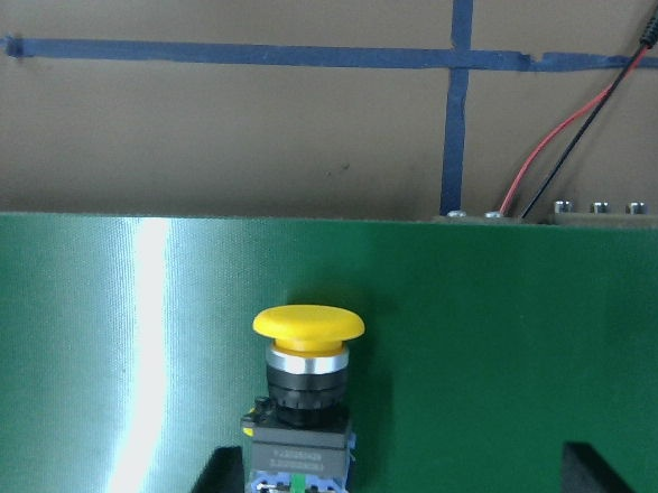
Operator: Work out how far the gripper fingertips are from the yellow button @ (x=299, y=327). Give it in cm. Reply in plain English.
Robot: My estimate: 5.4 cm.
